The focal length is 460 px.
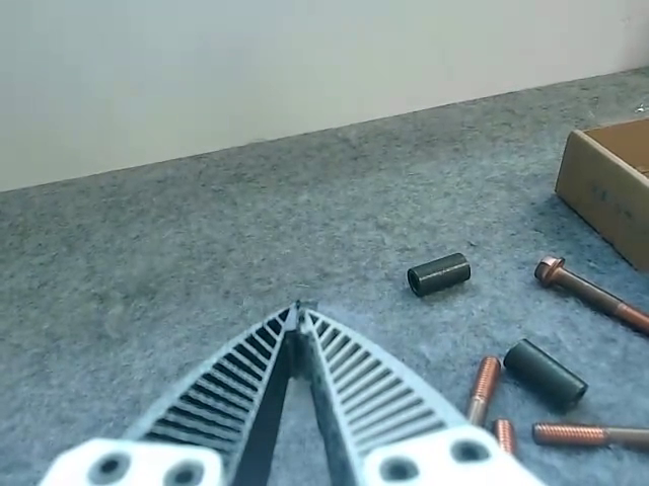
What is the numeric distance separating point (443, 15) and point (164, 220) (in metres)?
0.315

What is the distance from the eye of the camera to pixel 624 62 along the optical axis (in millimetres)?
497

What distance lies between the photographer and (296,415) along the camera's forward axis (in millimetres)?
227

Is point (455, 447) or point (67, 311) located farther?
point (67, 311)

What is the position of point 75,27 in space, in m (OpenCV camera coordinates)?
(-0.204, -0.176, 0.375)

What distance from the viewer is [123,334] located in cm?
28.1

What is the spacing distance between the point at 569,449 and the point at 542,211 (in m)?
0.179

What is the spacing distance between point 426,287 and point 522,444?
97mm

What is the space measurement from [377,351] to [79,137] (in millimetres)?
418

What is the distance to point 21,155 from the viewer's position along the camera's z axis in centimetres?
42.5

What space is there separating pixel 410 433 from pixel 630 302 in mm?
236

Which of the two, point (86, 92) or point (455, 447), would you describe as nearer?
point (455, 447)

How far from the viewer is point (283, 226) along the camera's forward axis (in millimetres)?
350

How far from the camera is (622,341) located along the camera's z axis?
0.789 feet

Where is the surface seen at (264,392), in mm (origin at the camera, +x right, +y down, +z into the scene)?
(-13, 32, 98)

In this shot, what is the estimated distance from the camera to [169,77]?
41.3 centimetres

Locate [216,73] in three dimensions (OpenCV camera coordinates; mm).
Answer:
(-99, -155, 419)

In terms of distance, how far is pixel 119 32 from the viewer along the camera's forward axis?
0.384 meters

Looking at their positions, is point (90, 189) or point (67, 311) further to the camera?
point (90, 189)

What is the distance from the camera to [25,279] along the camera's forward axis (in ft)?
1.089

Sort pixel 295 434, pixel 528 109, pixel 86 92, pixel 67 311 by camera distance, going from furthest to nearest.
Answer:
pixel 528 109 > pixel 86 92 > pixel 67 311 > pixel 295 434

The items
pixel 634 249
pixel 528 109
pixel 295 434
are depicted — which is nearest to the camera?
pixel 295 434

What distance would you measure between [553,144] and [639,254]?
0.158 meters
